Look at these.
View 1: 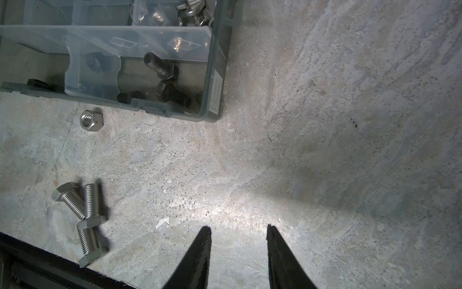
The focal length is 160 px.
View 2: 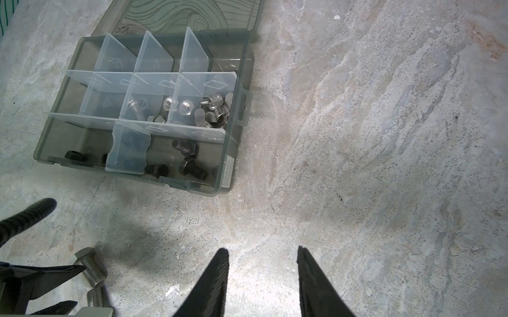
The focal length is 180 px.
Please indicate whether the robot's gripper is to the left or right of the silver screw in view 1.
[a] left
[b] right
b
